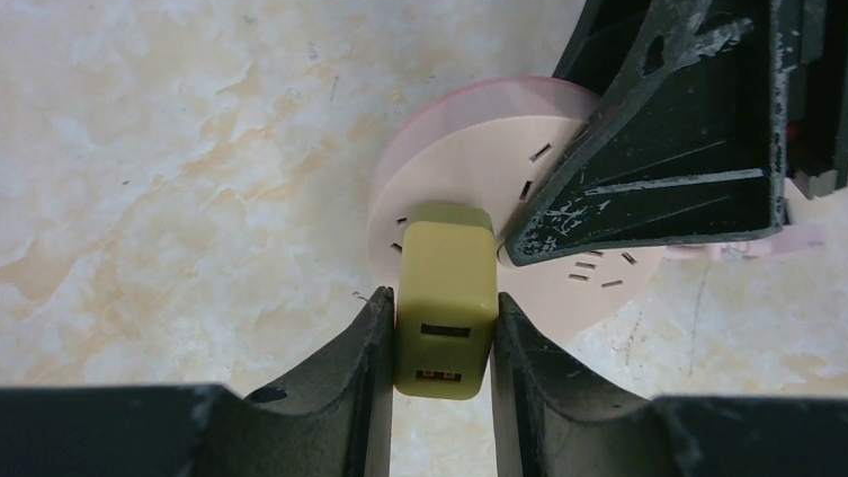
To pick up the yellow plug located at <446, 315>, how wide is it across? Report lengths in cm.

2.4 cm, roughly.

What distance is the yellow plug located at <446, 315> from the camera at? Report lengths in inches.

Somewhere near 4.7 in.

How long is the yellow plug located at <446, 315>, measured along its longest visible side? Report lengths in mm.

I'd guess 56 mm.

